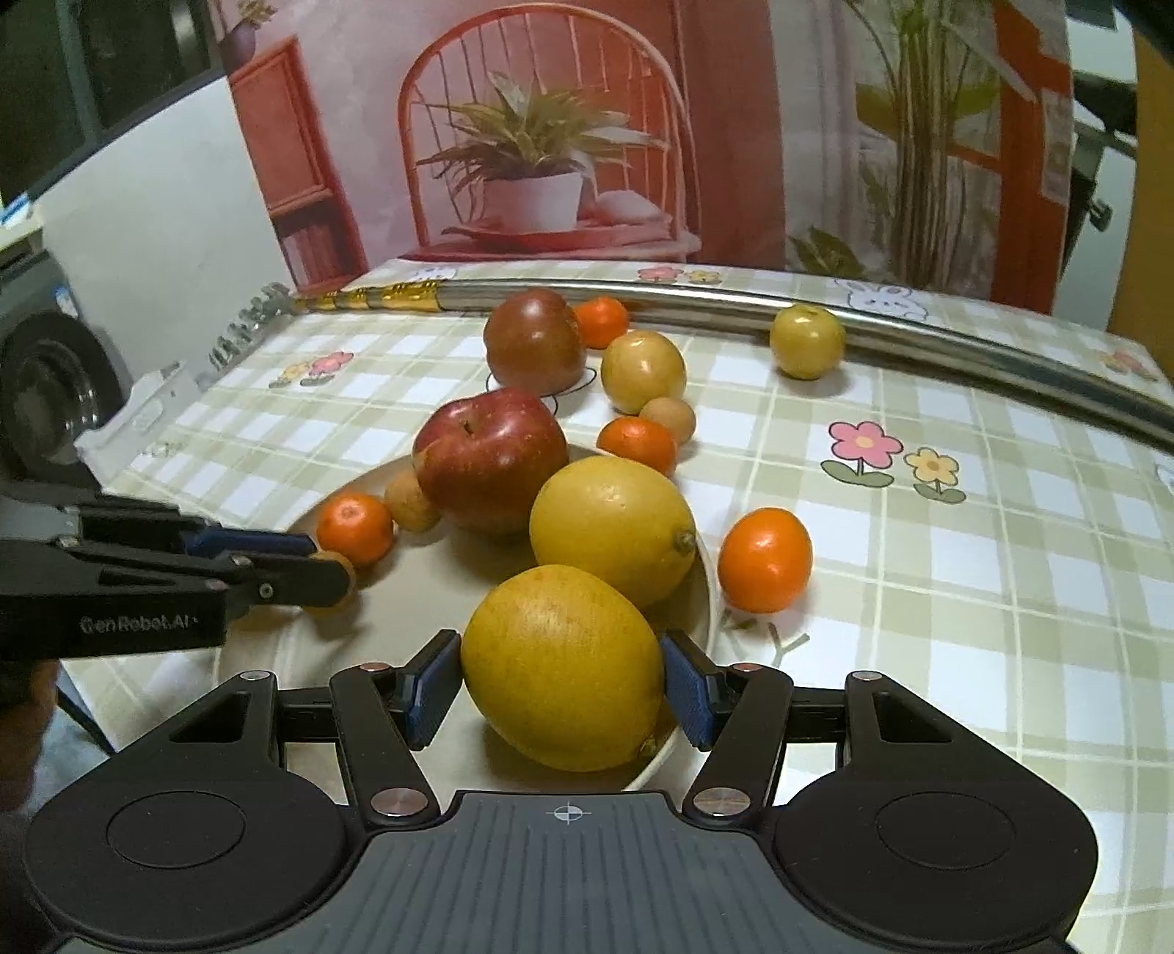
[request] Suppose the orange located at (764,561) and the apple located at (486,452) swapped spots. In the image, which side of the orange located at (764,561) would the apple then be on: left or right?
A) left B) right
[reply] B) right
[request] Numbering the items starting from the image's right edge, which gets number 1, the apple or the orange located at (764,561)?
A) the orange B) the apple
[reply] A) the orange
[request] Scanning the photo bottom row first and moving up, which gets encountered later, the large yellow fruit located at (560,660) or the apple?
A) the large yellow fruit B) the apple
[reply] B) the apple
[request] Does the large yellow fruit located at (560,660) fall short of being as far from the camera as the orange located at (764,561)?
A) no B) yes
[reply] B) yes
[request] Consider two claims. First: the apple is farther from the lens than the large yellow fruit located at (560,660). Second: the large yellow fruit located at (560,660) is farther from the lens than the apple. Which one is correct, the second claim or the first claim?
A) the first claim B) the second claim
[reply] A) the first claim
